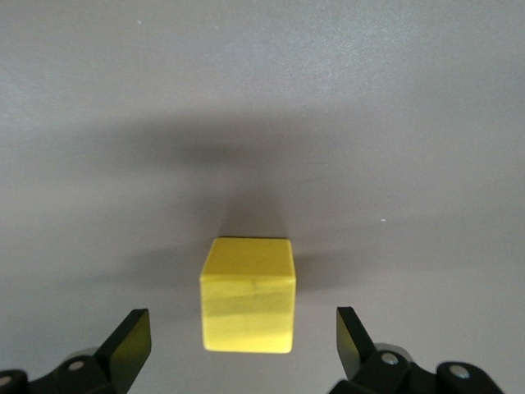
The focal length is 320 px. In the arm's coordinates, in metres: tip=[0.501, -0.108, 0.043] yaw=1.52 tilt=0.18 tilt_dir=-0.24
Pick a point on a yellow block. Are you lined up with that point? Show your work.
Yellow block: pixel (247, 294)
Spot straight below the gripper: (244, 308)
Error right in the image ≈ 0.003 m
Error up in the image ≈ 0.009 m
Image right, in the arm's axes = (cos(yaw), sin(yaw)) = (cos(1.52), sin(1.52)) = (0.051, 0.999)
Image up, in the arm's axes = (-sin(yaw), cos(yaw)) = (-0.999, 0.051)
Move = error right × image right + error up × image up = 0.003 × (0.051, 0.999) + 0.009 × (-0.999, 0.051) = (-0.009, 0.003) m
New position = tip + move = (0.501, -0.108) + (-0.009, 0.003) = (0.492, -0.105) m
Distance to move = √((-0.009)² + 0.003²) = 0.009 m
Lined up (within 0.02 m)? 0.009 < 0.02, so yes
